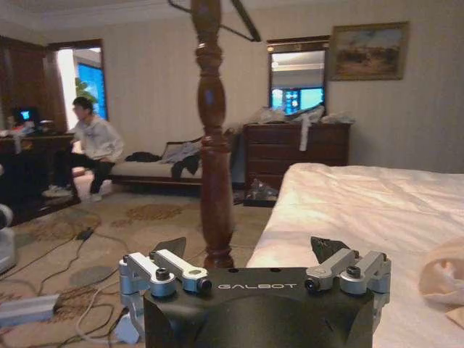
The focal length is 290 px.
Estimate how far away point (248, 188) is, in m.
3.460
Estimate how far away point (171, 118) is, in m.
4.056
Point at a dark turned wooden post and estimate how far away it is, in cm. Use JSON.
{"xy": [216, 190], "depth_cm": 80.1}
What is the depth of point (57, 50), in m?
4.304
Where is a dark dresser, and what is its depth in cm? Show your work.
Pixel: (271, 144)
Edges: (245, 156), (347, 155)
Apparent size = √((347 - 245)² + (156 - 155)²) = 102 px
True size ≈ 114.5 cm
Depth = focal length · true size / apparent size = 290 · 114.5 / 102 = 325.5 cm
